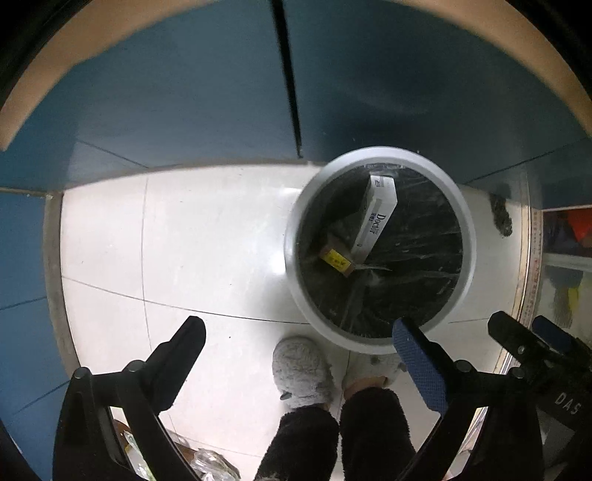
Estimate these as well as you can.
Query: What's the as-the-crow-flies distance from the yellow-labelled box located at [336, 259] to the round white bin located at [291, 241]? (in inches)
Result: 4.8 in
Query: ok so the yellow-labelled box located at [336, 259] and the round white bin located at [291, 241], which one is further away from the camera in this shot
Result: The yellow-labelled box
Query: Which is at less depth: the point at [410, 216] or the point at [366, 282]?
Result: The point at [410, 216]
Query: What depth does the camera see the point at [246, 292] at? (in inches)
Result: 21.2 in
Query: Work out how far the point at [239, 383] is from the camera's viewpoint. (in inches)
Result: 22.1 in
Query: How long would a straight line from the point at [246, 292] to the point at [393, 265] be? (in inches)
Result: 13.5 in
